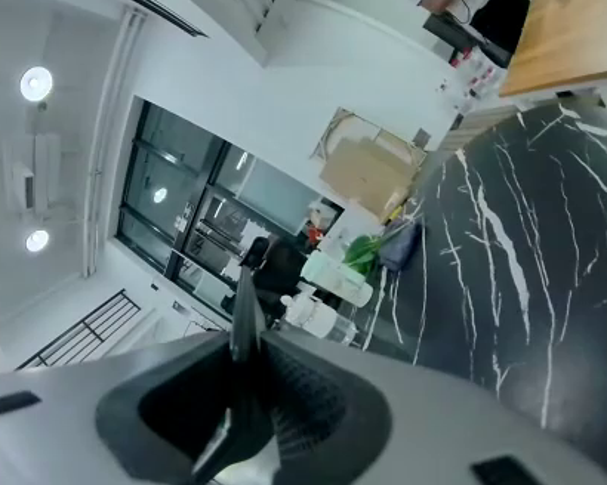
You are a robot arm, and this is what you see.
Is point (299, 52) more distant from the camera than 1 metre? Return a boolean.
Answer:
True
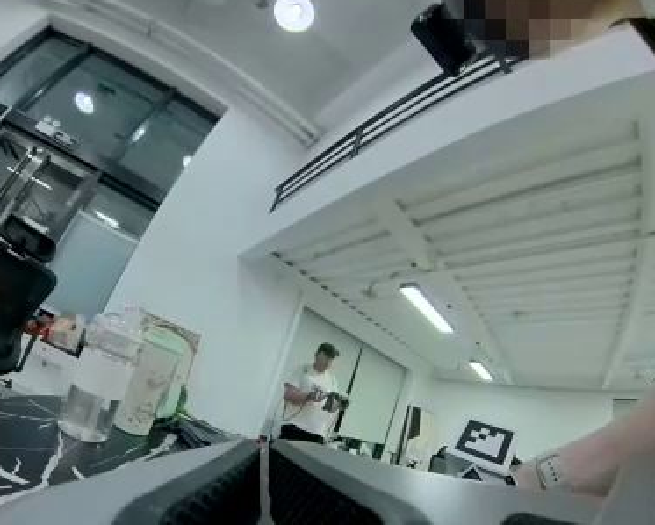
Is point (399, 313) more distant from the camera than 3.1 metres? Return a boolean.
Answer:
True
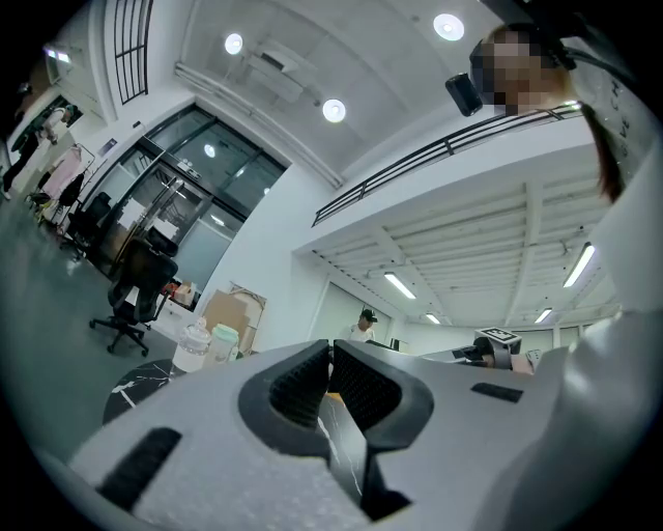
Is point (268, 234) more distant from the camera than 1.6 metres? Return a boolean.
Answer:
True
